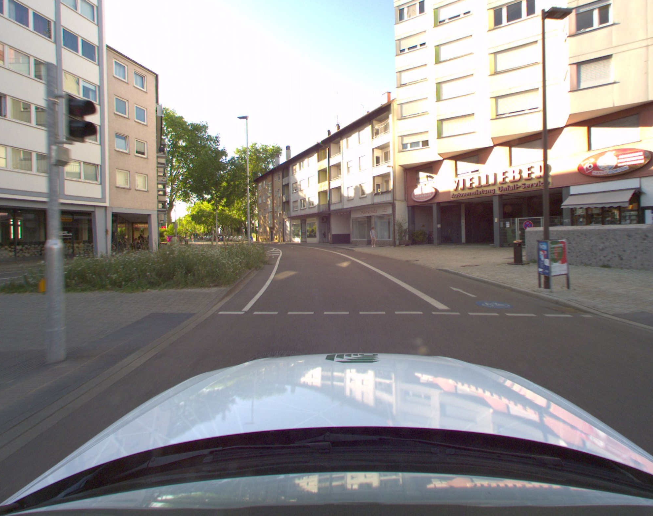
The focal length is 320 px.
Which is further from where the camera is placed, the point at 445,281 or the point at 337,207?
the point at 337,207

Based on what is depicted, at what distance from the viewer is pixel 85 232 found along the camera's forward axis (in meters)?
28.3

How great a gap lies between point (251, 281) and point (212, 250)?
241 cm

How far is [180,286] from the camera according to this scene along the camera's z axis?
358 inches

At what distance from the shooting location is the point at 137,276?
9.62m

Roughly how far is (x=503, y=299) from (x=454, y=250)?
1377cm

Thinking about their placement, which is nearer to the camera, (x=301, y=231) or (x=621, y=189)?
(x=621, y=189)

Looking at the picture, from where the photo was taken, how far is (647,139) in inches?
539

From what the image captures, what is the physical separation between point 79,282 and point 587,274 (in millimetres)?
15261

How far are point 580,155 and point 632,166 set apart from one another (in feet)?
8.09

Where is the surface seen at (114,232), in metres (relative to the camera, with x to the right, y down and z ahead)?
(-17.98, -2.25, 28.47)

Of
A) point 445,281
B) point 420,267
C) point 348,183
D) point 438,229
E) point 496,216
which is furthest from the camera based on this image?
point 348,183

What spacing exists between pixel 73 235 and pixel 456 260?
27.2 meters

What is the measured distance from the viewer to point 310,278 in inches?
451

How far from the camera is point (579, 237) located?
10.7 meters

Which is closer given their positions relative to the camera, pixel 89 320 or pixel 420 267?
pixel 89 320

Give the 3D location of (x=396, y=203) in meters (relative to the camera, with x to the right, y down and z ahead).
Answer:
(6.37, -4.83, 28.13)

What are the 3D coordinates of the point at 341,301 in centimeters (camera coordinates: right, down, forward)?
(38, 103, 791)

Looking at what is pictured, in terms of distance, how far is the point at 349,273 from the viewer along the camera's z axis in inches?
503

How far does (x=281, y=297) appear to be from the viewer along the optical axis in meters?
8.51

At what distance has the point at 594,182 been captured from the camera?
15.8 m

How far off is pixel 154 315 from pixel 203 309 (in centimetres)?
94

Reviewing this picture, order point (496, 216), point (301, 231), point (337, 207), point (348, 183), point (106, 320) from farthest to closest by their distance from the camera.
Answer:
point (301, 231)
point (337, 207)
point (348, 183)
point (496, 216)
point (106, 320)
